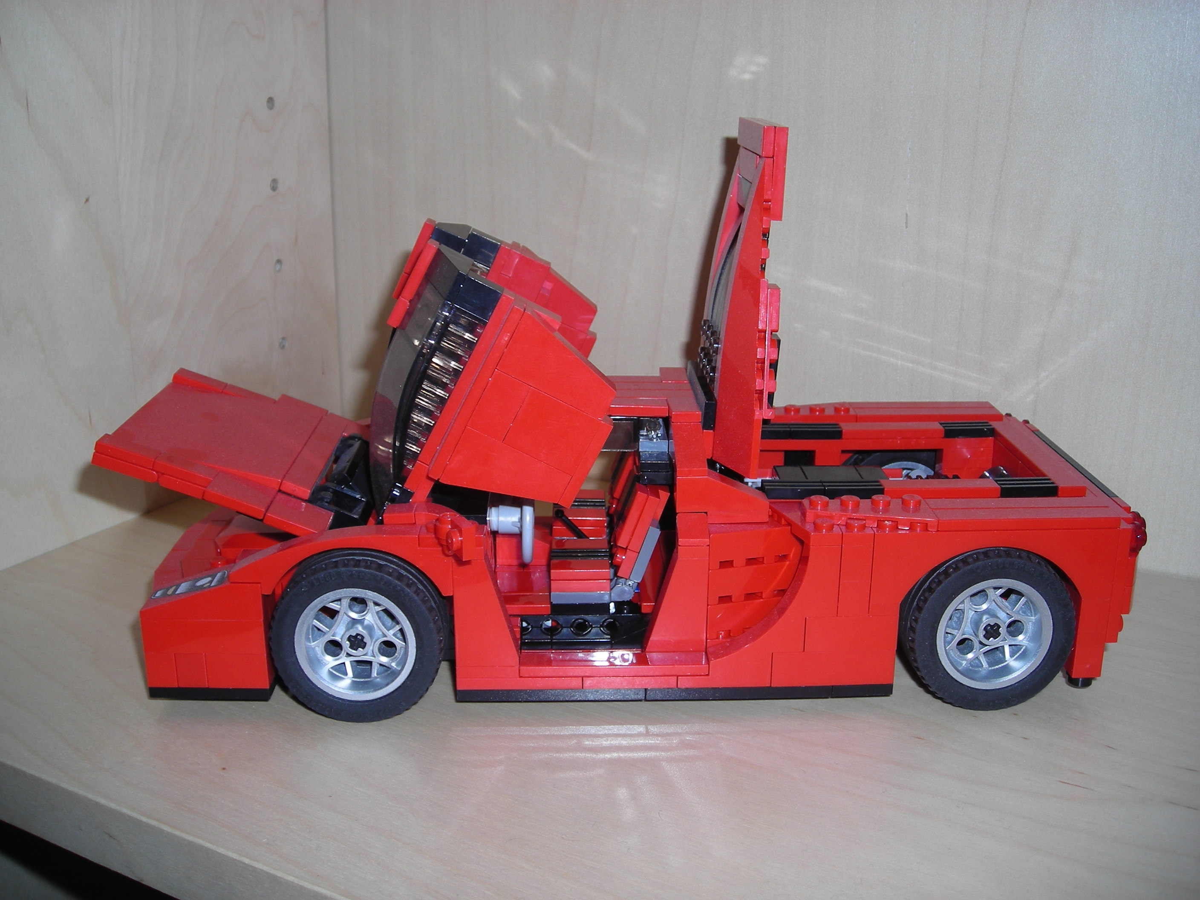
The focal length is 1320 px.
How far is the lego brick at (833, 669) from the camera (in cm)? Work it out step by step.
Edge pixels: (772, 667), (894, 665)
Physical span ≈ 3.1 cm
Apparent span = √((894 − 772)² + (667 − 665)²) = 122 px
Depth = focal length × physical span / apparent span = 1320 × 3.1 / 122 = 33.5 cm
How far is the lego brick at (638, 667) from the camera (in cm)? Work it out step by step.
Edge pixels: (520, 662), (705, 662)
Physical span ≈ 4.8 cm
Apparent span = 705 − 520 = 185 px
Depth = focal length × physical span / apparent span = 1320 × 4.8 / 185 = 34.2 cm
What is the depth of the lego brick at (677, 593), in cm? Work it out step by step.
Edge pixels: (678, 546), (673, 653)
Physical span ≈ 2.8 cm
Apparent span = √((678 − 673)² + (653 − 546)²) = 107 px
Depth = focal length × physical span / apparent span = 1320 × 2.8 / 107 = 34.5 cm
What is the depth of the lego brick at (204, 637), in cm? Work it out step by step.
Edge pixels: (142, 636), (265, 636)
Physical span ≈ 3.1 cm
Apparent span = 265 − 142 = 123 px
Depth = focal length × physical span / apparent span = 1320 × 3.1 / 123 = 33.3 cm
